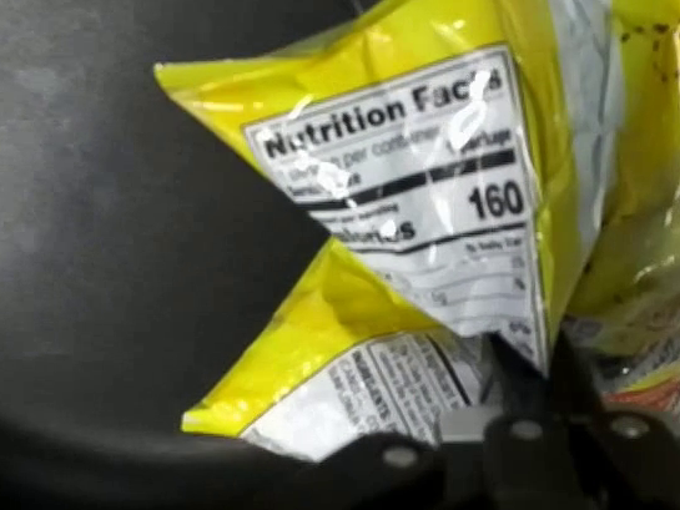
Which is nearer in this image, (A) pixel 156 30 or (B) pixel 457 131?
(B) pixel 457 131

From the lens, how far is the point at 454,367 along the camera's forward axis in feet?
0.54

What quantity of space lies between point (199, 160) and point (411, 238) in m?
0.14

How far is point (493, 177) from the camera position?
14.4cm

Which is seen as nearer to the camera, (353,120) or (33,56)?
(353,120)

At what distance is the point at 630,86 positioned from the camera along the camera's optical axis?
0.471ft

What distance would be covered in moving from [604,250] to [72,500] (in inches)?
7.79

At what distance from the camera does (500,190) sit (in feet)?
0.47

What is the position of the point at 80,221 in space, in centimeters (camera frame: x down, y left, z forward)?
(-1.0, 7.8, 27.8)

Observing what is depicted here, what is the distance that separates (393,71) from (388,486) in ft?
0.21

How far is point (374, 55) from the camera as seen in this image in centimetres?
14.4

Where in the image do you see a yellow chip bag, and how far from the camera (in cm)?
(539,152), 14.2 cm

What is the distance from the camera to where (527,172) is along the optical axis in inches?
5.60

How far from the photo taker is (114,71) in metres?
0.27

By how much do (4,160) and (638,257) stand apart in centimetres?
19.4

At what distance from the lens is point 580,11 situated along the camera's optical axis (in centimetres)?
14.0

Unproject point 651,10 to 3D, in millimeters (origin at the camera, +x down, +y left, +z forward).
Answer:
(-37, -48, 140)

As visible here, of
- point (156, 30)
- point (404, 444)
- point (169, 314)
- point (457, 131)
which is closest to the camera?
point (404, 444)
